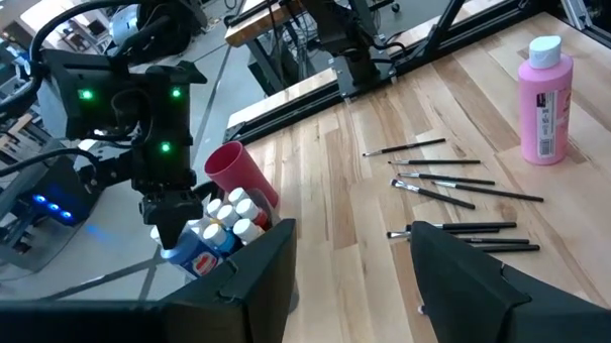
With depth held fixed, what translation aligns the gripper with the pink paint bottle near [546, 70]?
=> right 21.9 cm; up 5.3 cm
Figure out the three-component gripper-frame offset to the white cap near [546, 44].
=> right 21.3 cm; up 7.7 cm; forward 26.0 cm
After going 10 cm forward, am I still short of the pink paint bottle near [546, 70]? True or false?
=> true
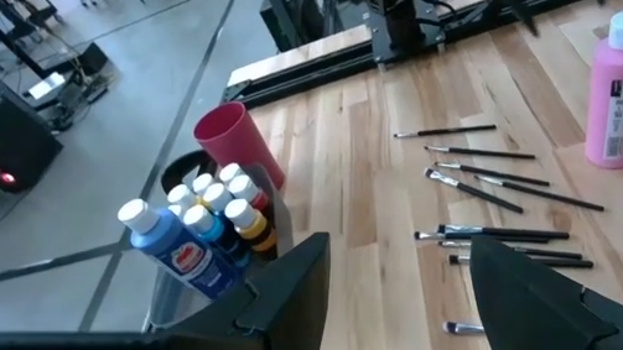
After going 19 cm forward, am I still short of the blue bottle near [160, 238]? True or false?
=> true
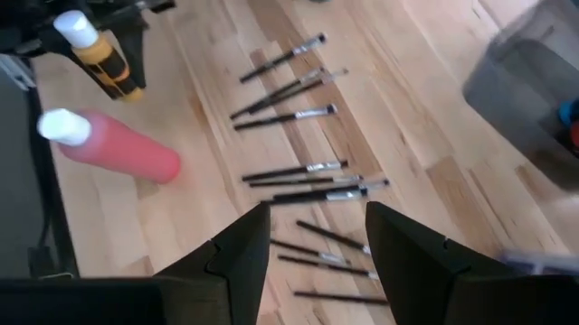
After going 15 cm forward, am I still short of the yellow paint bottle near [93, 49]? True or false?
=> true
